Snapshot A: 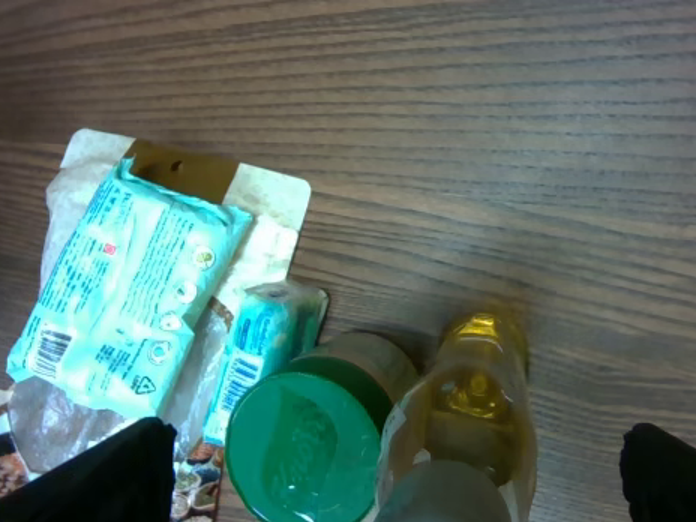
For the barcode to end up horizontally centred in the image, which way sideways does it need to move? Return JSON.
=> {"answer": "right"}
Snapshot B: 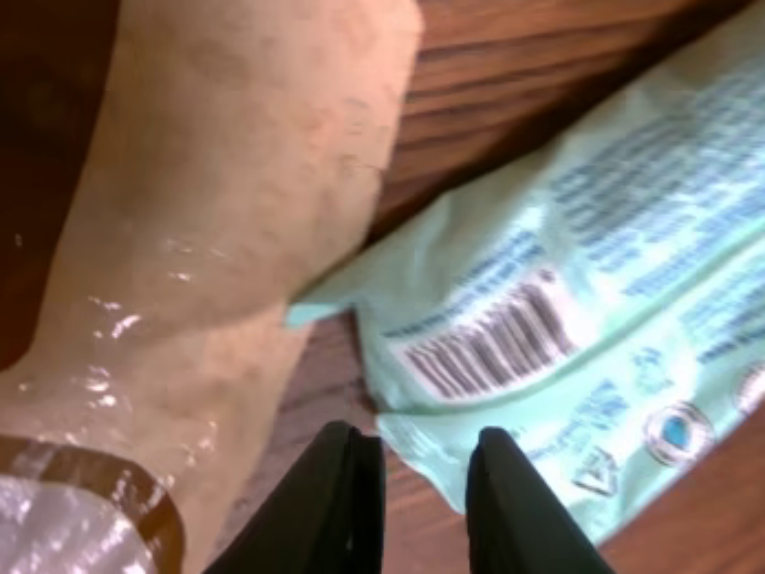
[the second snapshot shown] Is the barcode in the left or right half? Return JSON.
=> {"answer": "right"}
